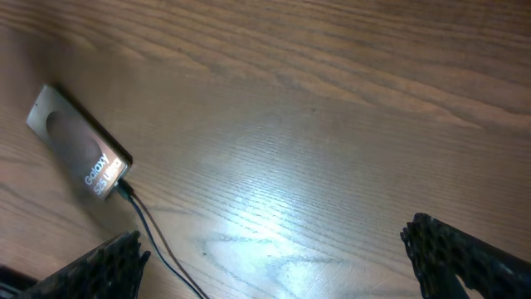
distance camera to the bronze-grey rectangular phone slab: 363 mm
the bronze-grey rectangular phone slab estimated length: 161 mm
